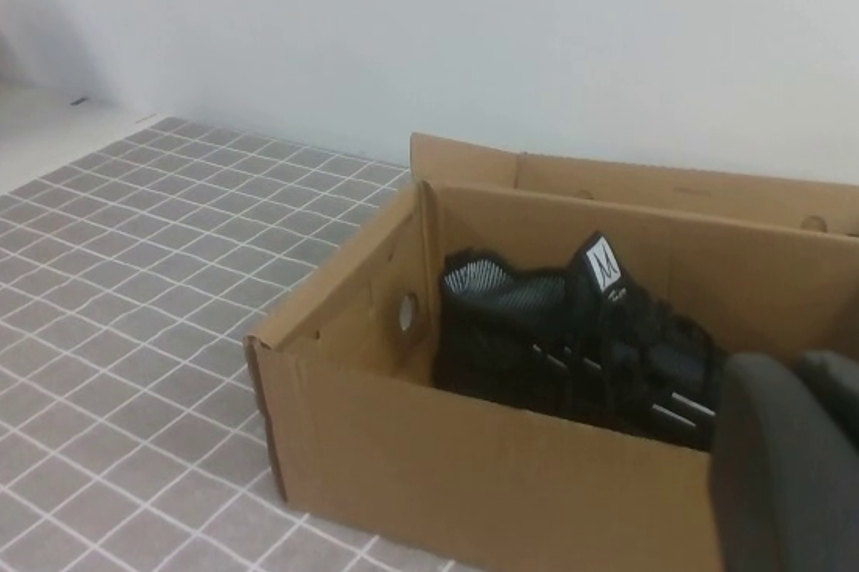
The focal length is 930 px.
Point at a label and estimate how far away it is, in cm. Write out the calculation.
Pixel: (602, 262)
Edge pixels: (594, 245), (613, 284)
Span in pixels = √((613 − 594)² + (284 − 245)²) = 43 px
Real span ≈ 2.7 cm
Depth = focal length × real span ÷ span in pixels = 930 × 2.7 ÷ 43 = 58.4 cm
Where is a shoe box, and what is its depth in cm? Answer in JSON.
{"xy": [593, 515], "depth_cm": 46.8}
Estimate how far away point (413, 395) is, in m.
0.48
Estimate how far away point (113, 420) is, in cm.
67.0
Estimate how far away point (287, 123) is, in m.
1.05
